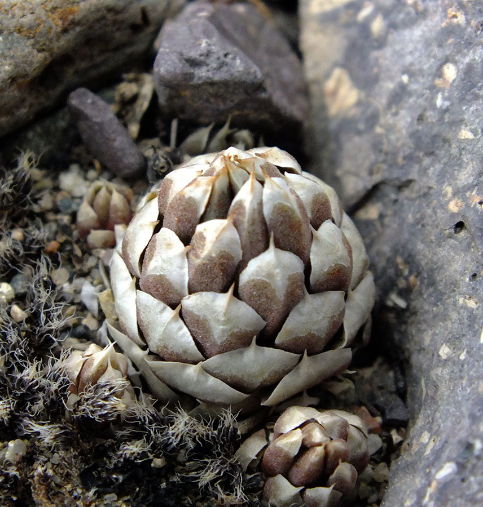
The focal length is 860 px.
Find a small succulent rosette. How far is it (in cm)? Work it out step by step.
Pixel: (240, 283)
Edges: (147, 382), (330, 188)
Size in the image = sqrt((330 - 147)^2 + (382 - 188)^2) = 267 px
True size: about 3.0 cm
Distance from the camera = focal length * true size / size in the image = 860 * 3.0 / 267 = 9.7 cm
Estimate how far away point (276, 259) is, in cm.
9.5
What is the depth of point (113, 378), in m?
0.100
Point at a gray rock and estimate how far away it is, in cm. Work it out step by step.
Pixel: (104, 134)
Edges: (73, 91), (136, 174)
Size in the image = sqrt((136 - 73)^2 + (174 - 91)^2) = 104 px
True size: about 1.5 cm
Distance from the camera = focal length * true size / size in the image = 860 * 1.5 / 104 = 12.4 cm
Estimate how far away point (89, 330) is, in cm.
11.3
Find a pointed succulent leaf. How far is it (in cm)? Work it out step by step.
Pixel: (195, 382)
Edges: (146, 361), (241, 401)
Size in the image = sqrt((241 - 146)^2 + (401 - 361)^2) = 103 px
True size: about 1.2 cm
Distance from the camera = focal length * true size / size in the image = 860 * 1.2 / 103 = 10.0 cm
